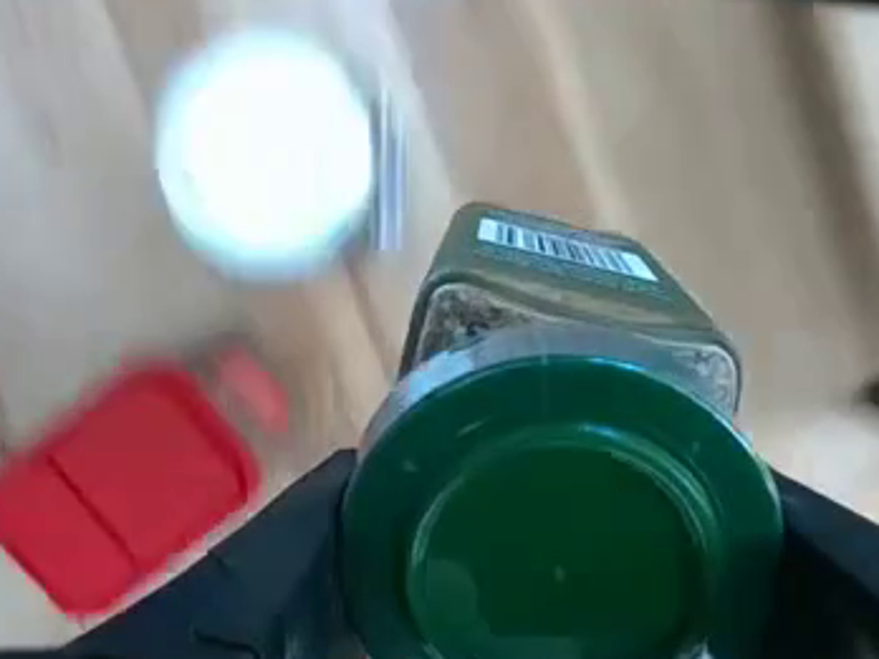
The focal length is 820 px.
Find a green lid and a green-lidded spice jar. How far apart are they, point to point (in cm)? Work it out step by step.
Green lid: pixel (397, 516), depth: about 8.2 cm
Green-lidded spice jar: pixel (562, 549), depth: about 8.1 cm
Gap across the image: about 1.7 cm
Depth gap = 8.2 - 8.1 = 0.1 cm
Distance = sqrt(gap across the image^2 + depth gap^2) = sqrt(1.7^2 + 0.1^2) = 1.7 cm
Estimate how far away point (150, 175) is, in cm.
27.4
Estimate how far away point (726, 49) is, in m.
0.271
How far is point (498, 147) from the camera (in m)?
0.274
